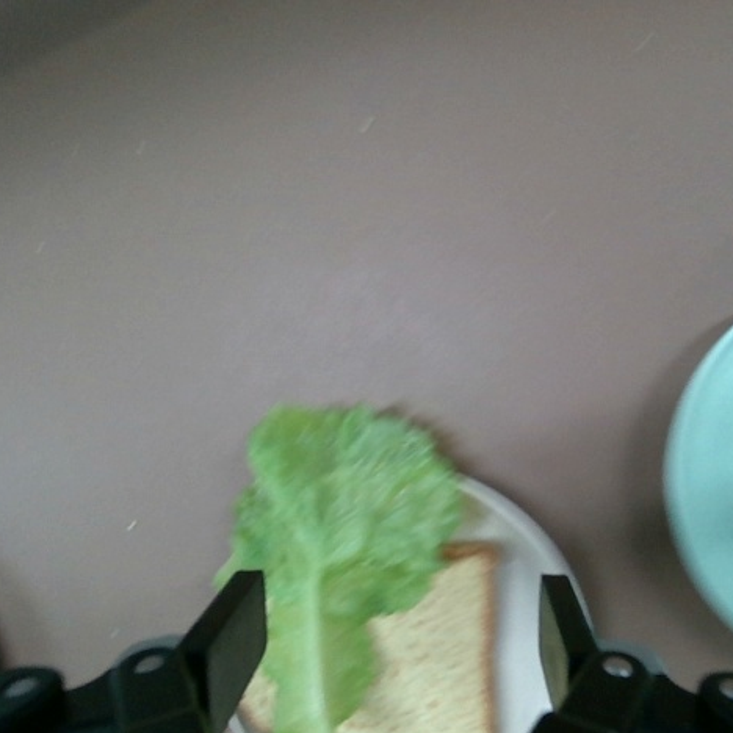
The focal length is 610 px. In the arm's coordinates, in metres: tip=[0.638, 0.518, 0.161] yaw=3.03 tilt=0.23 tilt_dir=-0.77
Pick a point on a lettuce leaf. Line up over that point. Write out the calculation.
Lettuce leaf: at (346, 512)
Spot straight below the gripper: (475, 502)
Error right in the image ≈ -0.060 m
Error up in the image ≈ -0.002 m
Image right, in the arm's axes = (cos(yaw), sin(yaw)) = (cos(3.03), sin(3.03)) = (-0.994, 0.111)
Image up, in the arm's axes = (-sin(yaw), cos(yaw)) = (-0.111, -0.994)
Move = error right · image right + error up · image up = -0.060 · (-0.994, 0.111) + (-0.002) · (-0.111, -0.994) = (0.060, -0.005) m
Target = tip + move = (0.638, 0.518) + (0.060, -0.005) = (0.698, 0.513) m
Distance to move = √(0.060² + (-0.005)²) = 0.060 m
Lined up to begin with (within 0.02 m)? 0.060 ≥ 0.02, so no
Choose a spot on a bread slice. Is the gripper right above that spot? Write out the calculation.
Bread slice: at (431, 700)
Spot straight below the gripper: (475, 502)
Error right in the image ≈ -0.025 m
Error up in the image ≈ -0.102 m
Image right, in the arm's axes = (cos(yaw), sin(yaw)) = (cos(3.03), sin(3.03)) = (-0.994, 0.111)
Image up, in the arm's axes = (-sin(yaw), cos(yaw)) = (-0.111, -0.994)
Move = error right · image right + error up · image up = -0.025 · (-0.994, 0.111) + (-0.102) · (-0.111, -0.994) = (0.036, 0.099) m
Target = tip + move = (0.638, 0.518) + (0.036, 0.099) = (0.674, 0.617) m
Distance to move = √(0.036² + 0.099²) = 0.105 m
Lined up (within 0.02 m)? 0.105 ≥ 0.02, so no
